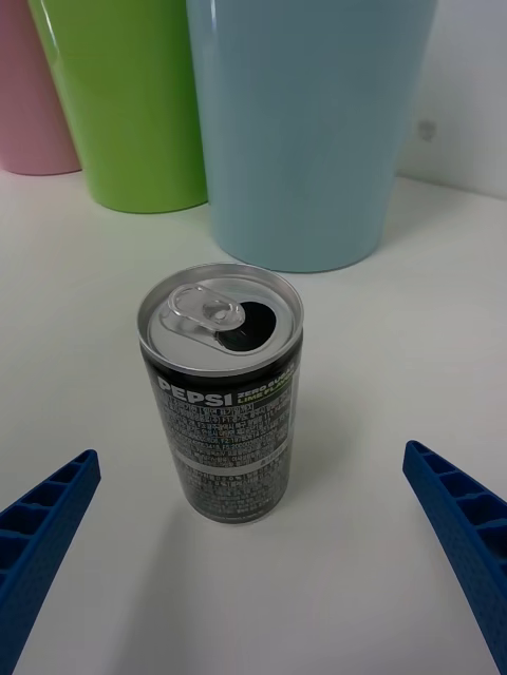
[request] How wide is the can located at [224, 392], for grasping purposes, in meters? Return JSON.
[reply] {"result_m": 0.047}
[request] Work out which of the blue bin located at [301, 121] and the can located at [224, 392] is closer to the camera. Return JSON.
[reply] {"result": "can"}
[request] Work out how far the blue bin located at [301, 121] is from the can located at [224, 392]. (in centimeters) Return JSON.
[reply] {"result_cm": 19.6}
